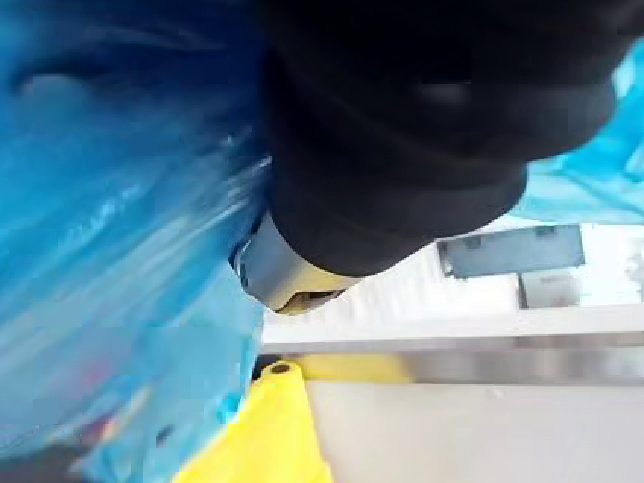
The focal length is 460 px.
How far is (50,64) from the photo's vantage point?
0.084 meters

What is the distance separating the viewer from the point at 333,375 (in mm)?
498

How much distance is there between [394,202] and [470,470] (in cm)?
45.6

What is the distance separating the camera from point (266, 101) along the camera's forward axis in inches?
3.24

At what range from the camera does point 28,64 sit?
0.082 meters

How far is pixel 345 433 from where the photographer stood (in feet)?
1.673

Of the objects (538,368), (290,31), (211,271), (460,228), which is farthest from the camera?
(538,368)

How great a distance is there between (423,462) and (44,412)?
44.0cm

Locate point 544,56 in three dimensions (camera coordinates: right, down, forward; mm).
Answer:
(28, -23, 59)

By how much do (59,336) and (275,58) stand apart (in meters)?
0.085

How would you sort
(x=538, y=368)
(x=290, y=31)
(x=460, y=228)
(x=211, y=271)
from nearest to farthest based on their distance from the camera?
(x=290, y=31), (x=460, y=228), (x=211, y=271), (x=538, y=368)

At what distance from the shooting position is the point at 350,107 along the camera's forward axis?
0.232 feet

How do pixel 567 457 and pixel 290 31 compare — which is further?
pixel 567 457

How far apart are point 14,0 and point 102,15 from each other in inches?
0.55

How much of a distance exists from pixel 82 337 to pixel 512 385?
1.281 ft

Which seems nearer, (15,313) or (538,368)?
(15,313)

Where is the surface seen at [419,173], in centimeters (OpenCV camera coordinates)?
(1.7, -1.2, 7.9)

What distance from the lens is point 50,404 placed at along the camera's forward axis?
4.63 inches

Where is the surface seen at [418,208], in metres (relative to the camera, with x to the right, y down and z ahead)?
(0.017, -0.006, 0.085)

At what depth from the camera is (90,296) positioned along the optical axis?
111mm

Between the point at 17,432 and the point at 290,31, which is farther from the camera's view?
the point at 17,432

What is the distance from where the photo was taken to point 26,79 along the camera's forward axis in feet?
0.276

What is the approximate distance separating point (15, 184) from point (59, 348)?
42 mm
